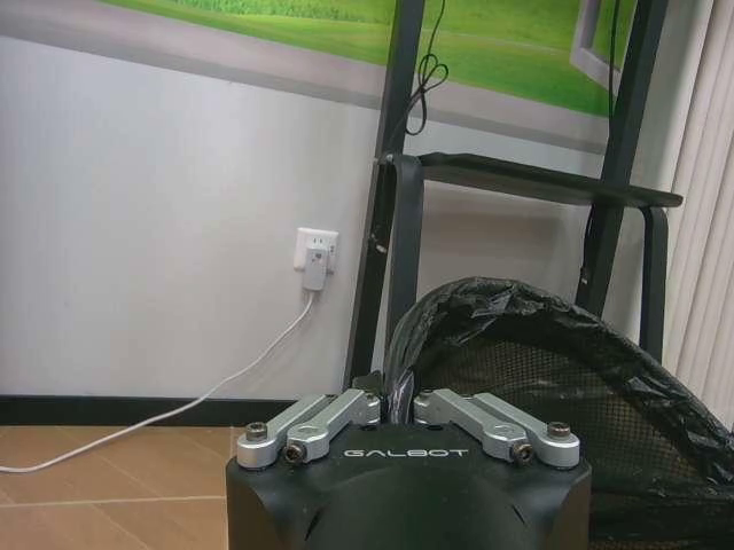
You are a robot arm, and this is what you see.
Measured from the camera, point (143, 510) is 26.6in away.
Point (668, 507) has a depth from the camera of 10.2in.
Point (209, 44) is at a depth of 32.0in.
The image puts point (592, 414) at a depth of 11.4in.
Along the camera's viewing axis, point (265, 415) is 37.6in out.
